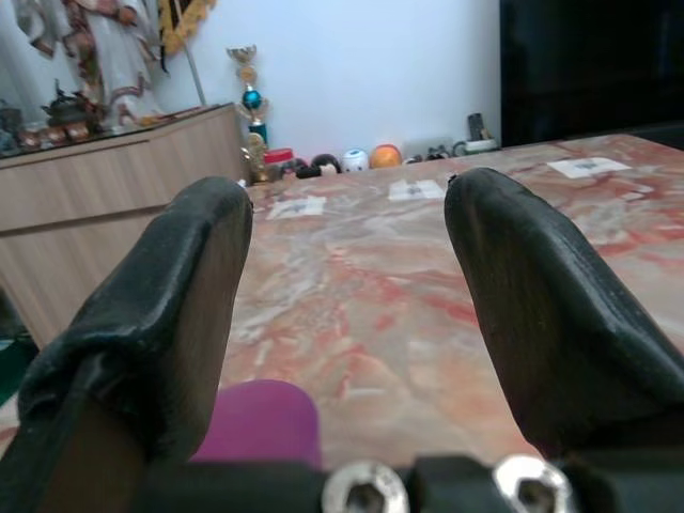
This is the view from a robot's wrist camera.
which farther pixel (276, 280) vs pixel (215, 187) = pixel (276, 280)
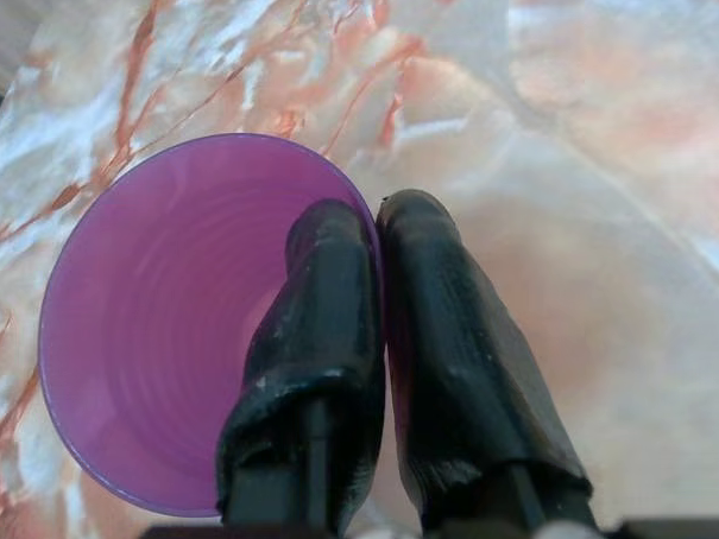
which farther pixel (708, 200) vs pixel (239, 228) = pixel (708, 200)
